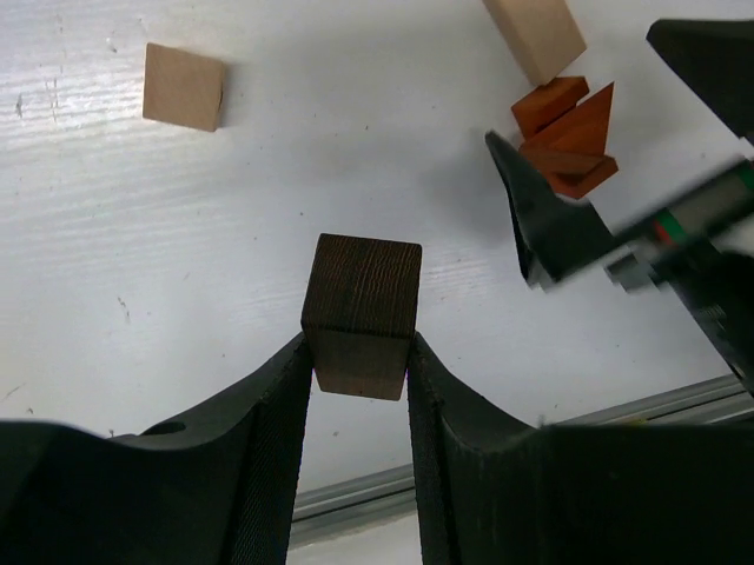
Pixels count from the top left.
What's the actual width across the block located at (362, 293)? ~2.9 cm
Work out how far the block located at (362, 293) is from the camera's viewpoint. ~12.4 cm
